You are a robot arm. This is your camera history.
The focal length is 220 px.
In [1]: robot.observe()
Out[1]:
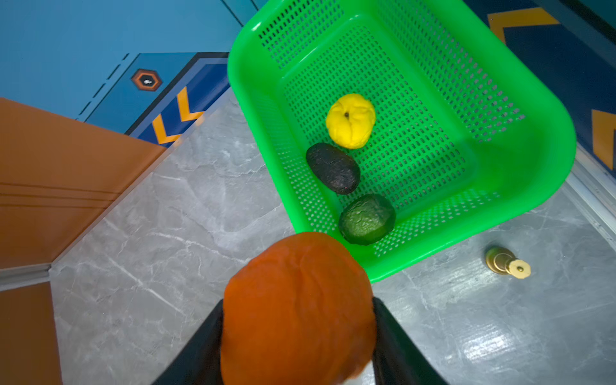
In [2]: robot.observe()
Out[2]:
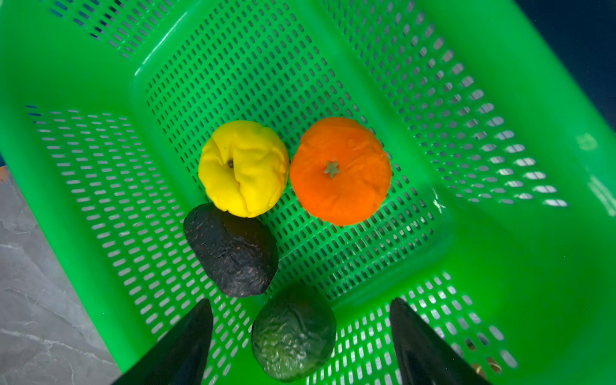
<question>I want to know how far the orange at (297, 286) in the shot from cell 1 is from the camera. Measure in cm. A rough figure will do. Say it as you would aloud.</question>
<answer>eight centimetres</answer>
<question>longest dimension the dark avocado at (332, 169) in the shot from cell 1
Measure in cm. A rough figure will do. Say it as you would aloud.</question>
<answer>nine centimetres</answer>
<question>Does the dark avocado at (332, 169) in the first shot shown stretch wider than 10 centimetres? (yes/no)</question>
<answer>no</answer>
